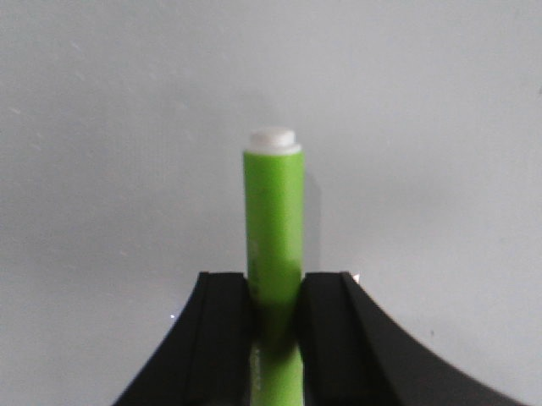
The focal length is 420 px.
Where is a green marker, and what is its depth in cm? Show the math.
Location: (274, 211)
Opposite edges: (247, 266), (301, 266)
Size in the image = 301 - 247 = 54 px
Actual size ≈ 1.3 cm
Depth = focal length × actual size / size in the image = 420 × 1.3 / 54 = 10.1 cm
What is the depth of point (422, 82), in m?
0.14
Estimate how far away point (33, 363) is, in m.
0.14
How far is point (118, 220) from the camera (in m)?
0.14
